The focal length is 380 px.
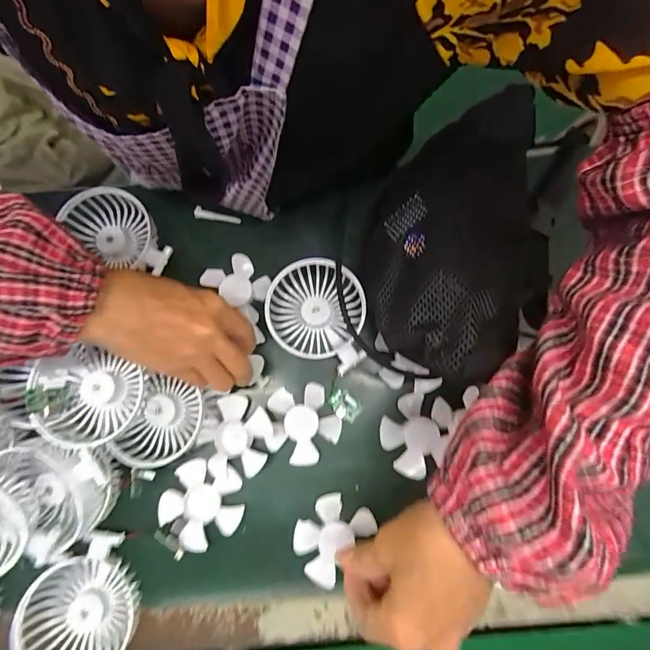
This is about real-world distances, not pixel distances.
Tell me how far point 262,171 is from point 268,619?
1.220ft

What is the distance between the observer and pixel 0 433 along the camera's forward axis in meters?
0.318

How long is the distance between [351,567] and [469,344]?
0.561 ft

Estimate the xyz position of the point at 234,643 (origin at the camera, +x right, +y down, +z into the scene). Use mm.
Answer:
(-78, 275, 330)

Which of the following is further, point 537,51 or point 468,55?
point 468,55

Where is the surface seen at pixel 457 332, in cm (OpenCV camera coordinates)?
(9.0, 0.5, 25.8)

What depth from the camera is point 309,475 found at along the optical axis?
35.1 centimetres

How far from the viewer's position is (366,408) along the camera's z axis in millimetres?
361

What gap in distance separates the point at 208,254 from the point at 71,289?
0.584 ft

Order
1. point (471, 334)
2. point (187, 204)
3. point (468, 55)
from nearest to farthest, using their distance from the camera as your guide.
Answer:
point (468, 55), point (471, 334), point (187, 204)

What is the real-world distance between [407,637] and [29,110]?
1086mm

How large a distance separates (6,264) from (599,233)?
364mm

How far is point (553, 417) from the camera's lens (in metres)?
0.178

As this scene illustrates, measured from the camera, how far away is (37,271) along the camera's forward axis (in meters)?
0.221

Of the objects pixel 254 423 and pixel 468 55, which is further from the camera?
pixel 254 423

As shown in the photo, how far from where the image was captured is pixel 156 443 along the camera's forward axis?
353mm

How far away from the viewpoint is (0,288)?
8.03 inches

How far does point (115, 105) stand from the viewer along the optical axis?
21.7cm

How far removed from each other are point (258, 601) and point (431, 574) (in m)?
0.208

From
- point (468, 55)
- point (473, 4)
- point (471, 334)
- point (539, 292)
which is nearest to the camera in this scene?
point (473, 4)

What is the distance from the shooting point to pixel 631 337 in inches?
7.04

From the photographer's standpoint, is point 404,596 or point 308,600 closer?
point 404,596

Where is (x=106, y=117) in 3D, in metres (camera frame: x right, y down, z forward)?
(-0.127, -0.120, 0.221)
